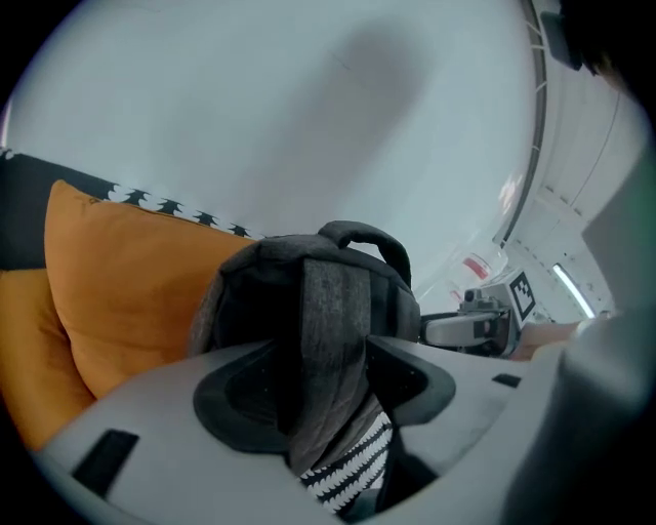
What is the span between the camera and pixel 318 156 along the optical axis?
25.8cm

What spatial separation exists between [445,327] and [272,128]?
1.178 feet

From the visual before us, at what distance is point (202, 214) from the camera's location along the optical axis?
22.6 centimetres

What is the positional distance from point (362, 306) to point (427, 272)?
1.003m

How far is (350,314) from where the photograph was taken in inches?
3.52

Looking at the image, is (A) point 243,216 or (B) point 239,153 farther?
(A) point 243,216

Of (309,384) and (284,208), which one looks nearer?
(309,384)

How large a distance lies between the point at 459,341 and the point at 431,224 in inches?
22.99

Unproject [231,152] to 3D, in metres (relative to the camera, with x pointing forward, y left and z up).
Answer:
(0.192, 0.153, 0.175)

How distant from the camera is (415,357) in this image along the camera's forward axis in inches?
2.20

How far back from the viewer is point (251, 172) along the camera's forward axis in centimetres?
22.9

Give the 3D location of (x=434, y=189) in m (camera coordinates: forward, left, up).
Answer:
(0.440, -0.363, 0.251)

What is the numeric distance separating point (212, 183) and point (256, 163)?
0.082 meters

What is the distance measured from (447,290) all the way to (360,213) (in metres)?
0.920

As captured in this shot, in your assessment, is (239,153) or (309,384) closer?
(309,384)

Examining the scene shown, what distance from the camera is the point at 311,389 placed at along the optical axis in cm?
7.3

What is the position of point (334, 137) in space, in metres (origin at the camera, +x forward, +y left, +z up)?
(0.244, -0.013, 0.234)

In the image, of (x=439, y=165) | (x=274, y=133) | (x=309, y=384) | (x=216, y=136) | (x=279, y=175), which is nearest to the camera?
(x=309, y=384)

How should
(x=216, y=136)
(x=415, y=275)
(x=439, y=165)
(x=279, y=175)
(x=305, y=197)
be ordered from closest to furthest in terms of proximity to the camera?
(x=216, y=136) < (x=279, y=175) < (x=305, y=197) < (x=439, y=165) < (x=415, y=275)

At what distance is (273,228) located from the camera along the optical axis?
31.8cm

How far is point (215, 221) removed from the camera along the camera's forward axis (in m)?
0.241

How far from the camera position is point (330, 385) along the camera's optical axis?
7.7 centimetres

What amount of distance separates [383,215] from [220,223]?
0.408 meters
